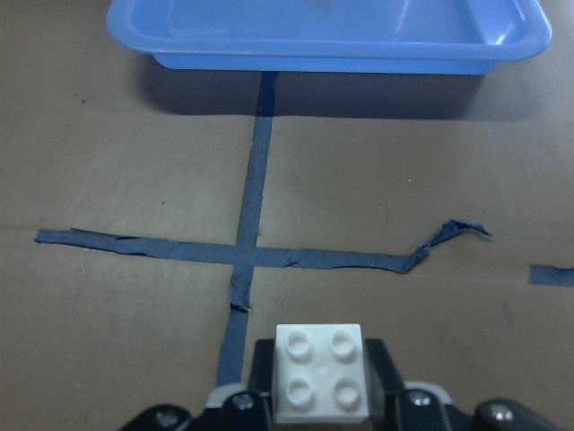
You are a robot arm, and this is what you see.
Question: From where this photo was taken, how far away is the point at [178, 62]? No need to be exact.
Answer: roughly 249 millimeters

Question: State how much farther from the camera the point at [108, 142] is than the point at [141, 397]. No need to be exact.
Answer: roughly 69 millimeters

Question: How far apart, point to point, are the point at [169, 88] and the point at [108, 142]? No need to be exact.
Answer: roughly 52 millimeters

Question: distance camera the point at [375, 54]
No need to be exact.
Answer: roughly 227 millimeters

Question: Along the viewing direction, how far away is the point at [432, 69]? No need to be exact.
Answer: roughly 250 millimeters

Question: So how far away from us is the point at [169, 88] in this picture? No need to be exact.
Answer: roughly 257 millimeters

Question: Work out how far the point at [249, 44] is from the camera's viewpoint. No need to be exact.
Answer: roughly 227 millimeters

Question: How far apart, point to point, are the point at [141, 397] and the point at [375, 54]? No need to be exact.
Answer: roughly 201 millimeters

